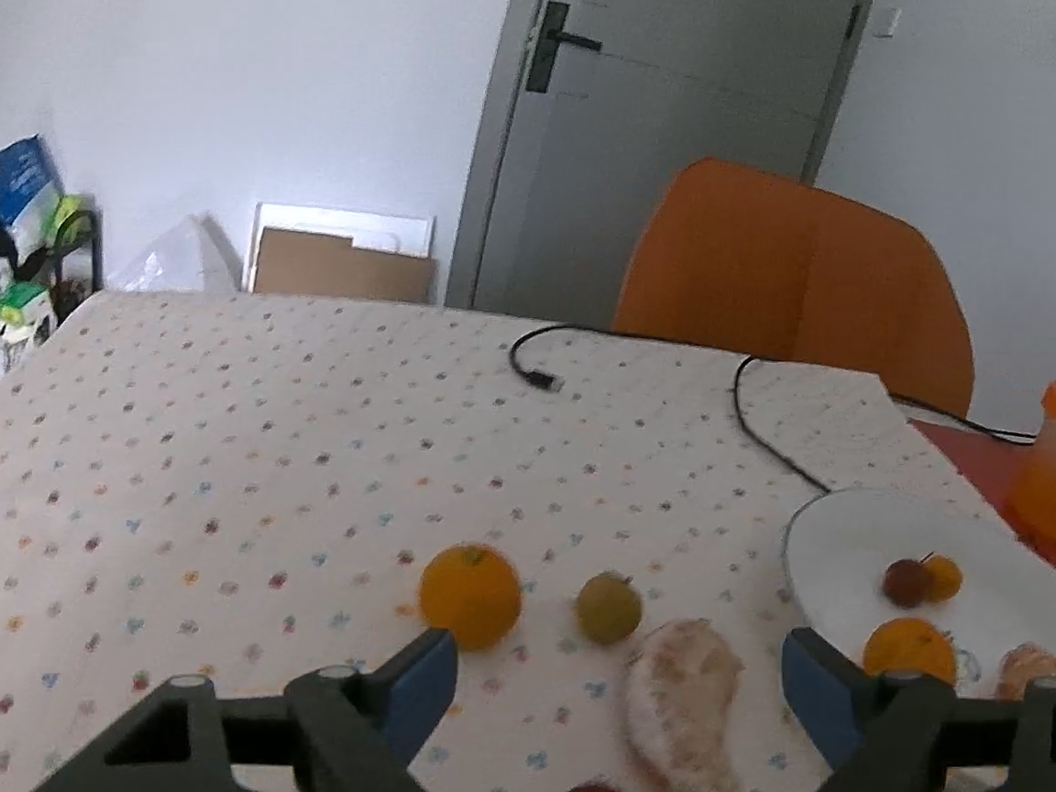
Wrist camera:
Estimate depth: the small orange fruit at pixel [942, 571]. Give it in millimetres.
335
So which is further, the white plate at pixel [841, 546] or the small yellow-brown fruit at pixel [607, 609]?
white plate
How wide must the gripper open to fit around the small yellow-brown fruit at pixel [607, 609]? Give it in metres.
0.027
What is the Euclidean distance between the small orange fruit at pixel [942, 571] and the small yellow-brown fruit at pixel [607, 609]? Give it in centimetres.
19.0
